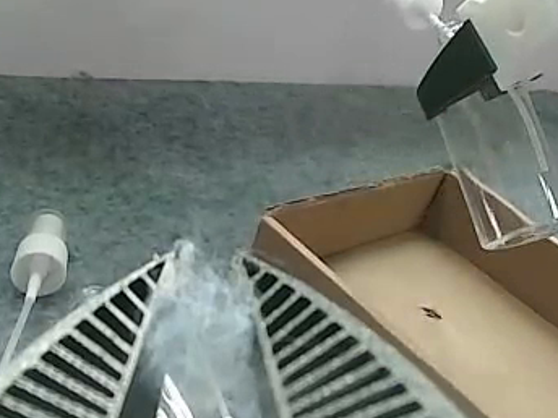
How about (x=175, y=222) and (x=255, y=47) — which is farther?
(x=255, y=47)

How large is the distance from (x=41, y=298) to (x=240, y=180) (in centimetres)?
16.4

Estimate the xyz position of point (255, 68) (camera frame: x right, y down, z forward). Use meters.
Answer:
(-0.018, -0.110, 0.571)

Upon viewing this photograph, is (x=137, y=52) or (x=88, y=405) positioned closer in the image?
(x=88, y=405)

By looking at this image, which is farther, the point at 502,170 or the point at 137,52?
the point at 137,52

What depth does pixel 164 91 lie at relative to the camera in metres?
0.516

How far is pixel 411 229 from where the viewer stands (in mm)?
451

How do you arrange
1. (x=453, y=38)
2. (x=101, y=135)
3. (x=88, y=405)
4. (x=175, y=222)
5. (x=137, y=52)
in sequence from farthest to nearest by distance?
(x=137, y=52) → (x=101, y=135) → (x=175, y=222) → (x=453, y=38) → (x=88, y=405)

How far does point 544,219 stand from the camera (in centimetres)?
33.5

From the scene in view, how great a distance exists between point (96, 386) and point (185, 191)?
1.043 ft

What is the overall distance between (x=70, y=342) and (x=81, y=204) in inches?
10.96

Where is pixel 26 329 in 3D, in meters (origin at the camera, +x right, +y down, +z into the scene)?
(-0.103, 0.049, 0.295)

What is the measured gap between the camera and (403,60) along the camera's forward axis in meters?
0.647

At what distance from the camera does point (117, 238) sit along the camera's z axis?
36.2 cm

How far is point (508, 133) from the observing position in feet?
1.081

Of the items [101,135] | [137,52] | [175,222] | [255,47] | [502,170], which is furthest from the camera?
[255,47]

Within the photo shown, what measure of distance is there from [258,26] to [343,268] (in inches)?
9.16

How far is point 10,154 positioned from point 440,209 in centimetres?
25.1

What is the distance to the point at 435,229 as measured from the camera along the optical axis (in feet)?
1.480

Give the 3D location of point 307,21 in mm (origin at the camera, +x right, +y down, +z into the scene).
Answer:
(22, -146, 568)

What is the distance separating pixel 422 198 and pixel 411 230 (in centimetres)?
2.2

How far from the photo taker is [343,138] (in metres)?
0.539

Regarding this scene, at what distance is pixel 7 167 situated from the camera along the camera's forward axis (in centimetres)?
38.4
